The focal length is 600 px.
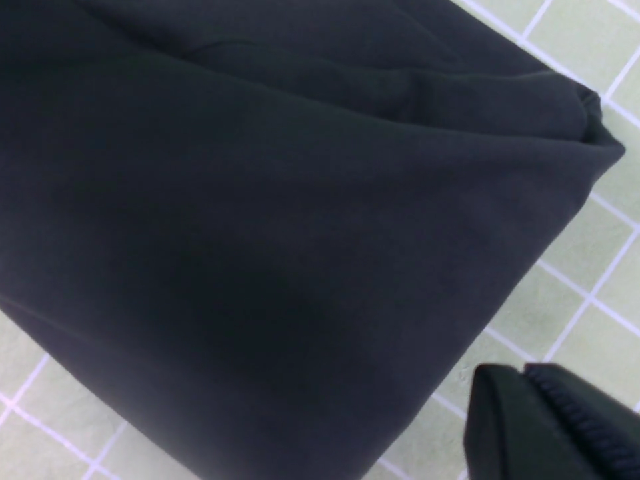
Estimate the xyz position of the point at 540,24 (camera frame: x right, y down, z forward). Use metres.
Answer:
(0.101, -0.099, 0.283)

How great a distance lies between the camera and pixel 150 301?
0.27m

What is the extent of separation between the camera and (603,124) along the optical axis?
0.28 m

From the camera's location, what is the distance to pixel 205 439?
27.3 cm

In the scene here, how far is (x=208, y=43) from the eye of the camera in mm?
277

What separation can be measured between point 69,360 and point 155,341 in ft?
0.14

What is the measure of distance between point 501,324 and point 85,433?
200mm

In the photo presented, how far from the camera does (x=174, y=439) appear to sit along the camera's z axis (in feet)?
0.91

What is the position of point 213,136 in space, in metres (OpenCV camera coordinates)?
(-0.047, -0.046, 0.267)

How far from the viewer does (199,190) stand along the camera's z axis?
26.6 centimetres

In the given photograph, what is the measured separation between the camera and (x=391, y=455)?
28.1 centimetres

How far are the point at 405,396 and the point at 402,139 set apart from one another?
0.12 metres

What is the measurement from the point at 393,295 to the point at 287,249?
5.2 cm

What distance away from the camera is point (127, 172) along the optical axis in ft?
0.87

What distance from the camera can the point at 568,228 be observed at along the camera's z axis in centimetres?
28.3

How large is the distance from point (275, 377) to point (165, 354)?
50 mm

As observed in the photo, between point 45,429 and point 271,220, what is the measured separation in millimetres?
146

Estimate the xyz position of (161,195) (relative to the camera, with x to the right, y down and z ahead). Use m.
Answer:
(-0.070, -0.020, 0.265)
